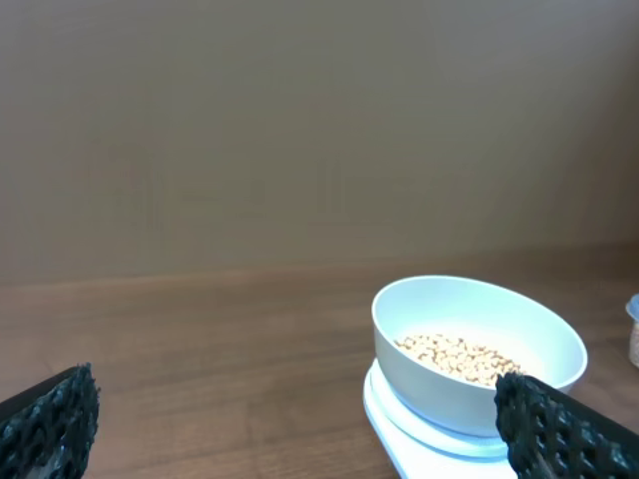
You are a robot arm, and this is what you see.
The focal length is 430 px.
How far from the camera would you say the surface at x=410, y=206 is?
(A) 302.7cm
(B) 146.4cm
(C) 34.2cm
(D) 70.8cm
Answer:
(D) 70.8cm
Please tell me the depth of the surface at x=84, y=89 as seen from the camera.
(A) 50.1cm
(B) 23.9cm
Answer:
(A) 50.1cm
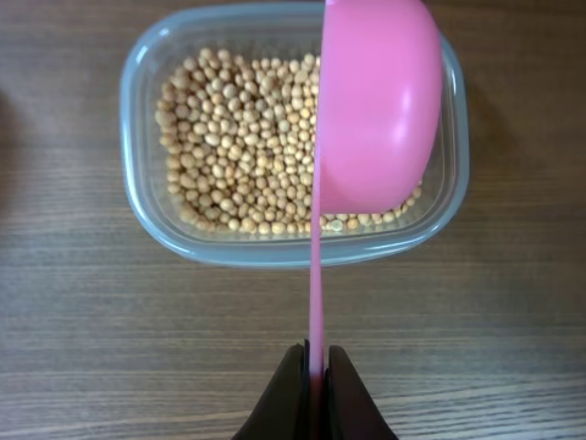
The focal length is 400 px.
How far from the camera would you say the surface at x=434, y=196 is?
(A) 28.1cm
(B) 19.8cm
Answer:
(B) 19.8cm
Please tell me the depth of the surface at x=227, y=98 as seen from the camera.
(A) 21.1cm
(B) 12.1cm
Answer:
(A) 21.1cm
